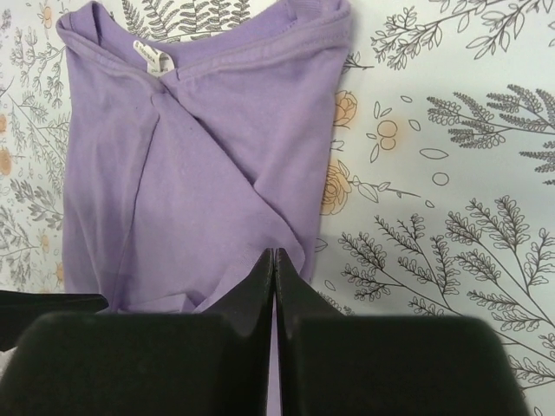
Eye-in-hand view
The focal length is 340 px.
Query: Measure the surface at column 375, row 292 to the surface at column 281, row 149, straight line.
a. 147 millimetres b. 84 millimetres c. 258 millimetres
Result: b
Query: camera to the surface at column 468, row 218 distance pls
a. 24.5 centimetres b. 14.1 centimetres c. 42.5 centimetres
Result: b
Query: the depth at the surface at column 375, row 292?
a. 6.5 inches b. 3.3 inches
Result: a
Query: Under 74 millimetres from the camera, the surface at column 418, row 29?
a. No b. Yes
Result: a
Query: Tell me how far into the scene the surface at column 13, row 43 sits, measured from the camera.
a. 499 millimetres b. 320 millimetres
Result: b
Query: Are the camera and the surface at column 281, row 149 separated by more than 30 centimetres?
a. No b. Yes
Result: a
